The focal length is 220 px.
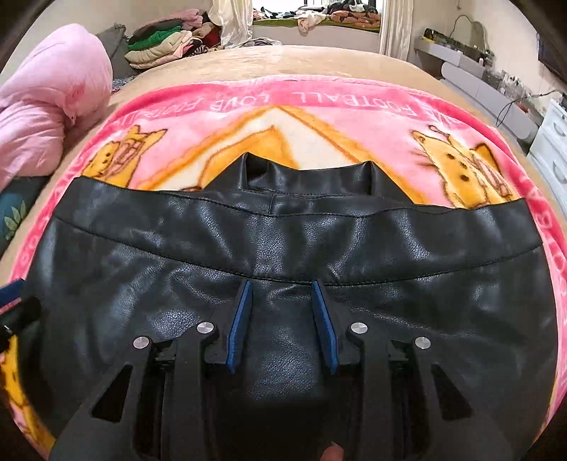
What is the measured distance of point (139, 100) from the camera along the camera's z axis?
0.400 meters

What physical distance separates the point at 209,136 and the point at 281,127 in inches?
4.04

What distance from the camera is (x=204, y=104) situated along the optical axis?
0.353 metres

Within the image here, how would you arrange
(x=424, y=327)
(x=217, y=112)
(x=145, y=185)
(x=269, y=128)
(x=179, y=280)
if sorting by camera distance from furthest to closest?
(x=217, y=112)
(x=269, y=128)
(x=145, y=185)
(x=179, y=280)
(x=424, y=327)

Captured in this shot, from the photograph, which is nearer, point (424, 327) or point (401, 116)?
point (424, 327)

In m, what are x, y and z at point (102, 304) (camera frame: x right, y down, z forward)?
(-0.112, 0.044, 0.096)

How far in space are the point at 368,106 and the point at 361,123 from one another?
0.082 metres

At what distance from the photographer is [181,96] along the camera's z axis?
0.394 m

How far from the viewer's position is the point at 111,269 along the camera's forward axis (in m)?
0.108

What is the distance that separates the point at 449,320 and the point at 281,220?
0.112 m

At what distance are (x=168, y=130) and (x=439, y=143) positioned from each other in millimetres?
436

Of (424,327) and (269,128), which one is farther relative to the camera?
(269,128)

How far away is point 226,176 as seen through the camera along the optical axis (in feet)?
0.572

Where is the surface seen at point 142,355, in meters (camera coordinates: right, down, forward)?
(-0.042, 0.037, 0.048)

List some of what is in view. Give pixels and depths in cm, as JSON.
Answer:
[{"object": "garment", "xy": [389, 248], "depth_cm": 10.7}, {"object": "blanket", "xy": [354, 117], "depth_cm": 28.3}]

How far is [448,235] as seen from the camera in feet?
0.346

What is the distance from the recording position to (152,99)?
40.3 cm

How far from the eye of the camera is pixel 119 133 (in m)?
0.337
